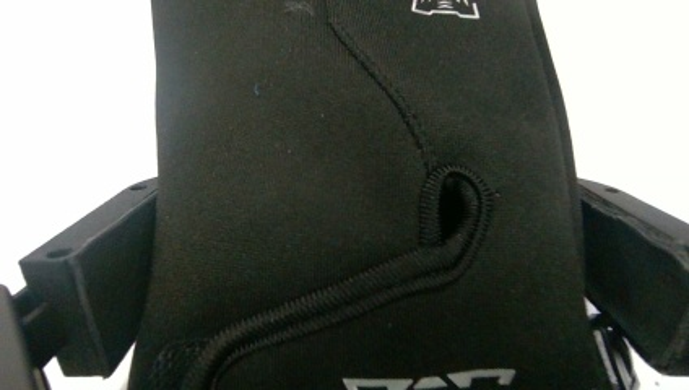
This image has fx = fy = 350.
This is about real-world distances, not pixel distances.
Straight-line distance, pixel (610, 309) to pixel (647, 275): 0.4 in.
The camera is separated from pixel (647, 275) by 2.3 in.
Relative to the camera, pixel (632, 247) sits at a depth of 2.4 in.
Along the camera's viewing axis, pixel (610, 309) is 2.6 in out.
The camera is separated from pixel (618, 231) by 2.5 in.
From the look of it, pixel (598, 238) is 2.7 in from the camera.
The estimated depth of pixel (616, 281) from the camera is 2.6 in.
